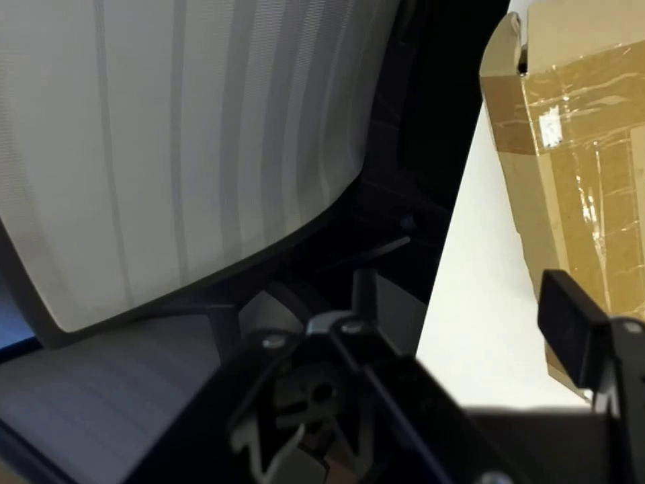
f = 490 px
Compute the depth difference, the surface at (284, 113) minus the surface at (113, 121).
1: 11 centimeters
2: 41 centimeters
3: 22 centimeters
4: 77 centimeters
1
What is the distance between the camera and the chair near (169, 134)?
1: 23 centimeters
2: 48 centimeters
2
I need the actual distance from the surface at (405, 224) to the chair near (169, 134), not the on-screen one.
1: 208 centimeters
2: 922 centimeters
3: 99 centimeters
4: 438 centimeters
3
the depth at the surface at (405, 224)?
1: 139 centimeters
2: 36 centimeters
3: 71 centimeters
1
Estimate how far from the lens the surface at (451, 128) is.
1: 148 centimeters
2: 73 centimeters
2
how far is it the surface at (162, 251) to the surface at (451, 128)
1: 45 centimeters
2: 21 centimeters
1
